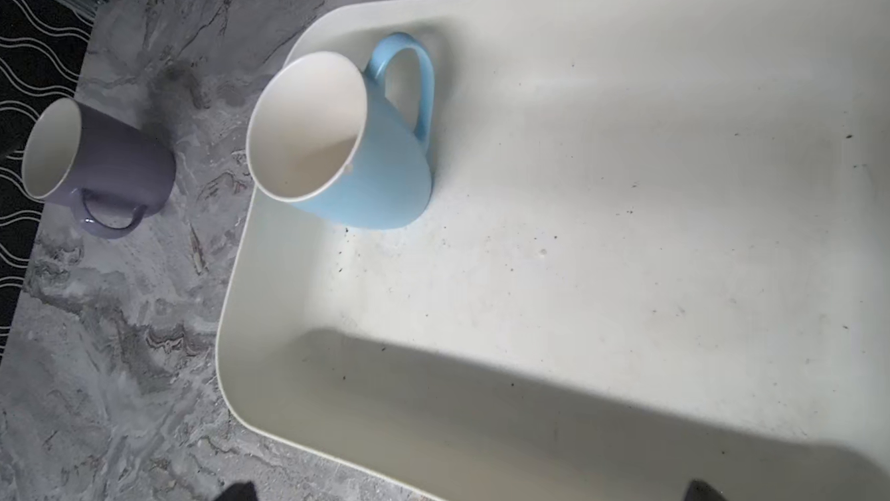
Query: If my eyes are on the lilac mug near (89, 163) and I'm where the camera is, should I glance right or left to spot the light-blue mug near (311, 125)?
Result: right
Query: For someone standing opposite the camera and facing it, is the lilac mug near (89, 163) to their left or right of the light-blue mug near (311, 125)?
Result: right
